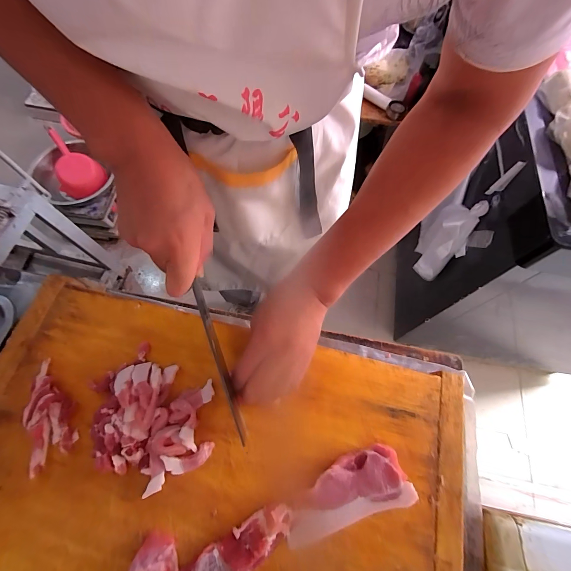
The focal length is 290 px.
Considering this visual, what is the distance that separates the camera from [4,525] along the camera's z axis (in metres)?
0.314

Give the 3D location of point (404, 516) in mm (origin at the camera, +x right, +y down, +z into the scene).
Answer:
(131, 254, 324)

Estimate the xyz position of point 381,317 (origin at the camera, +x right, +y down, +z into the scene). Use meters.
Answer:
(0.432, 0.145, 1.322)

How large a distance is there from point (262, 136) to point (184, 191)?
0.308ft

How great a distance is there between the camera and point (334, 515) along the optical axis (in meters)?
0.301

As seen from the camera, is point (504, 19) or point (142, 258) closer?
point (504, 19)

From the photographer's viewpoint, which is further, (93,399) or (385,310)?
(385,310)

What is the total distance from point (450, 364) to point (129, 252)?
1.400 metres

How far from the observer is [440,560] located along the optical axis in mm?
311

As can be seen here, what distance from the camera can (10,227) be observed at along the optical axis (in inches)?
34.74

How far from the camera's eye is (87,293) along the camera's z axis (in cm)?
40.8

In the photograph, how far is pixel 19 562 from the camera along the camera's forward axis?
30.1 cm

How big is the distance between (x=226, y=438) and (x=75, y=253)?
1421 mm

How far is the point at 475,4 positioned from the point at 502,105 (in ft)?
0.270

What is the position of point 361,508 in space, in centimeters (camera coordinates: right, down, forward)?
(7.7, 22.7, 30.0)

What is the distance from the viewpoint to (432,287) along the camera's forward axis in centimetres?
93.1

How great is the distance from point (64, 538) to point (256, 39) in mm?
481

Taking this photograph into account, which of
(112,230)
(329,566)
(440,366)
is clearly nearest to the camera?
(329,566)

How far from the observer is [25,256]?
1.449 metres

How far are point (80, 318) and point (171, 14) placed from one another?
1.263 feet

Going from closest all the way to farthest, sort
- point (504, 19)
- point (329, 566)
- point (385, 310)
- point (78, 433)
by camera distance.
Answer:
point (504, 19)
point (329, 566)
point (78, 433)
point (385, 310)

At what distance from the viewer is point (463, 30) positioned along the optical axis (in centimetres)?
21.1

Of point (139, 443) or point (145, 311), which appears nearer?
point (139, 443)
